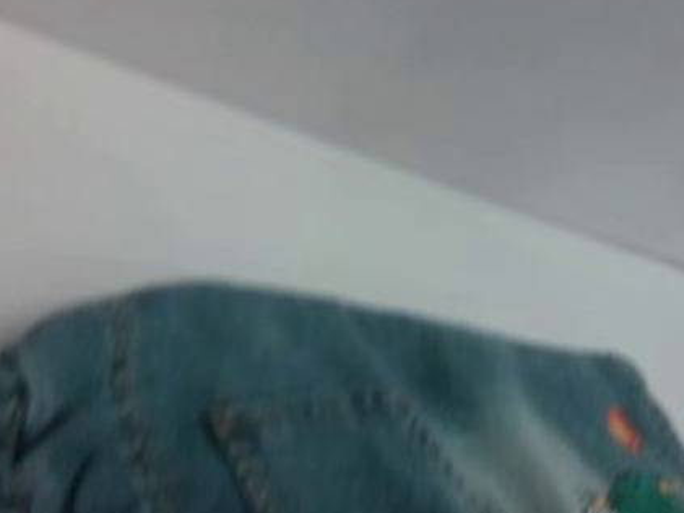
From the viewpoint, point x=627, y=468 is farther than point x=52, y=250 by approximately seven inches.
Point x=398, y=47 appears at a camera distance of nineteen inches.
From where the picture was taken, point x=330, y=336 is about fifteen inches away.
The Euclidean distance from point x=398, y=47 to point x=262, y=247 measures five inches.
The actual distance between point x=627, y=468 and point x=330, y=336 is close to eight inches.
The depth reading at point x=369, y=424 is fifteen inches.
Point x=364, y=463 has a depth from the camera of fourteen inches.
